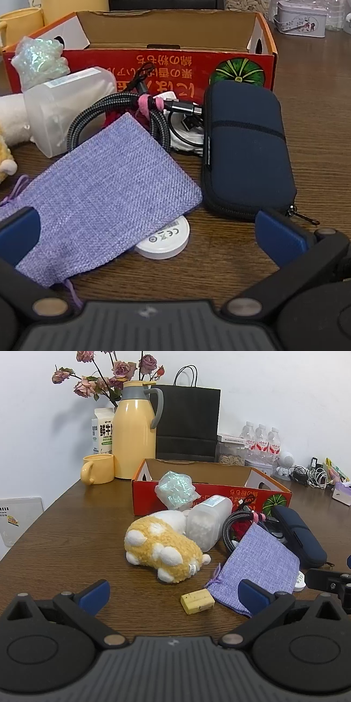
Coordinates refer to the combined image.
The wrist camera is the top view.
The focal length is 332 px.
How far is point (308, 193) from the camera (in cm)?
24.4
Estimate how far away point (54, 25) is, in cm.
49.5
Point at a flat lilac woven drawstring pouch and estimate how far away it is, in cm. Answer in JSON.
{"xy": [104, 198], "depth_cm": 22.7}
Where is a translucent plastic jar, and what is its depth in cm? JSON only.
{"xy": [68, 109], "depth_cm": 29.1}
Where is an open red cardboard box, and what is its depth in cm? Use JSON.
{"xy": [237, 67], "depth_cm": 32.5}
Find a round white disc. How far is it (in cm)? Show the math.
Location: (164, 241)
Edge pixels: (144, 257), (190, 228)
Span in the image = sqrt((190 - 144)**2 + (257 - 228)**2) = 54 px
True span ~ 3.5 cm
Distance = focal length * true span / span in the image = 332 * 3.5 / 54 = 21.5 cm
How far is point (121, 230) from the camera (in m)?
0.209
